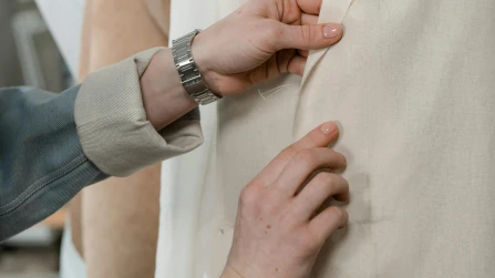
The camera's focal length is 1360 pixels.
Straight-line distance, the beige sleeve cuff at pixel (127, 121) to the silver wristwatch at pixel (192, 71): 8cm.
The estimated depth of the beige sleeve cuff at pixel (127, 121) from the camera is 126cm.
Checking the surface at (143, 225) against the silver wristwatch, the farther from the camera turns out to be the surface at (143, 225).
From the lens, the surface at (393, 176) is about 114cm away.
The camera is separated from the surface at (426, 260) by 113cm.
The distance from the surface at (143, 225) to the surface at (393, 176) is 70cm.
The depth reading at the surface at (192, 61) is 126cm.
